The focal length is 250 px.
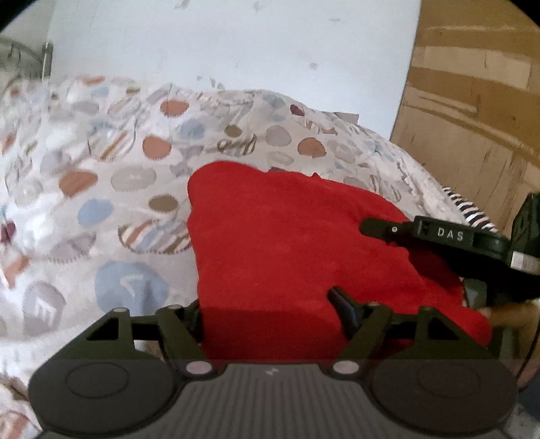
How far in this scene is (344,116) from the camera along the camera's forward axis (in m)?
1.058

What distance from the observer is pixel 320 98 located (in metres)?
1.203

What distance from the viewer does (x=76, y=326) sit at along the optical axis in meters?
0.129

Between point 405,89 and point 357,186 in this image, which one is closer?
point 357,186

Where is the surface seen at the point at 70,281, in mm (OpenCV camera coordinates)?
(-165, 39, 152)

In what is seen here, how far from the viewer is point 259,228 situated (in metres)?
0.163

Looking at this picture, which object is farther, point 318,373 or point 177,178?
point 177,178

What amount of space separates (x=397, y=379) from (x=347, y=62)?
1.471 meters

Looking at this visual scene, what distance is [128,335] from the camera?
67 millimetres

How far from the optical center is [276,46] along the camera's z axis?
1.019m

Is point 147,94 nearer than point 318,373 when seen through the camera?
No

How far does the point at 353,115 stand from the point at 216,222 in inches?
45.28

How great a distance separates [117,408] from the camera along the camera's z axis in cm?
3.4

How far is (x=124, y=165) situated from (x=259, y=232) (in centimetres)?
27.4

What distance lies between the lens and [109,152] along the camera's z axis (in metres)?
0.304

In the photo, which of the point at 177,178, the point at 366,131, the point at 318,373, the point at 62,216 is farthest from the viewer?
the point at 366,131

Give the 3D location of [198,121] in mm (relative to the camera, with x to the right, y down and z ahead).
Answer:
(-135, -205, 410)

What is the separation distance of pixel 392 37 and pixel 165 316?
5.380ft

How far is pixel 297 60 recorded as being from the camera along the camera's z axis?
3.514 ft

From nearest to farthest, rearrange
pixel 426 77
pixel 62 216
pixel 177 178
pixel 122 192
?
pixel 62 216, pixel 122 192, pixel 177 178, pixel 426 77

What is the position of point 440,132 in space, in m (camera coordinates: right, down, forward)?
(0.804, -0.484, 0.929)

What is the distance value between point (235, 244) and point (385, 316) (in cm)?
9.8

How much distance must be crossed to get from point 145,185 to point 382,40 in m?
1.481
